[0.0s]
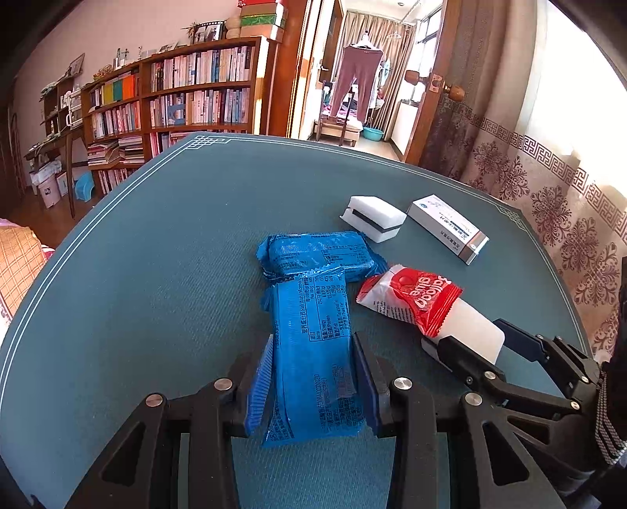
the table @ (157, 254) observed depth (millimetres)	186
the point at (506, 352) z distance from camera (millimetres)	168
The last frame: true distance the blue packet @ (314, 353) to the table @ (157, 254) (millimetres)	171
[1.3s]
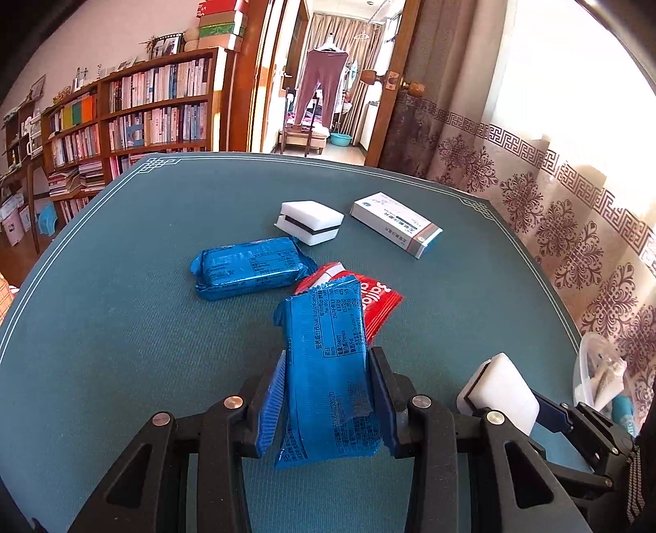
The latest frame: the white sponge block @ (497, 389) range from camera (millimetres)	119
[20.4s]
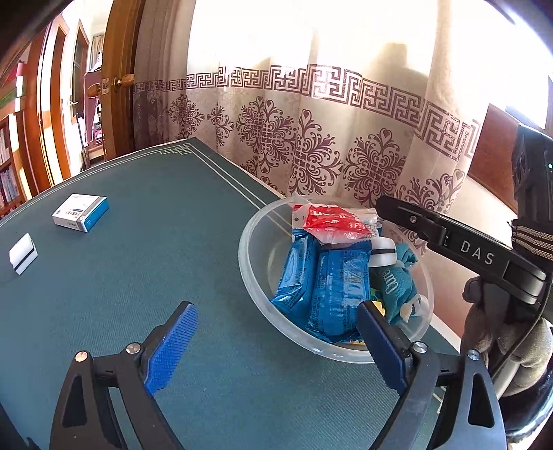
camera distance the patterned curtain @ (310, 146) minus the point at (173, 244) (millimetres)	40
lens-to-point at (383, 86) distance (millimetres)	219
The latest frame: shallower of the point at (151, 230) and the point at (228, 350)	point at (228, 350)
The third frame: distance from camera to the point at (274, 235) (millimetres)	259
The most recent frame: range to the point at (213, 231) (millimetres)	256
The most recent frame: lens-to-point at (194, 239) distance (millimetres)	243
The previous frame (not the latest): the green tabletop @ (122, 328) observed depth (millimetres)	146
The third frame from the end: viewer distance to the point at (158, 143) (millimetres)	1167
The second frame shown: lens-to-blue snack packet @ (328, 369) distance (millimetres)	112
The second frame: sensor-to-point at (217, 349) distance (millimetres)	157
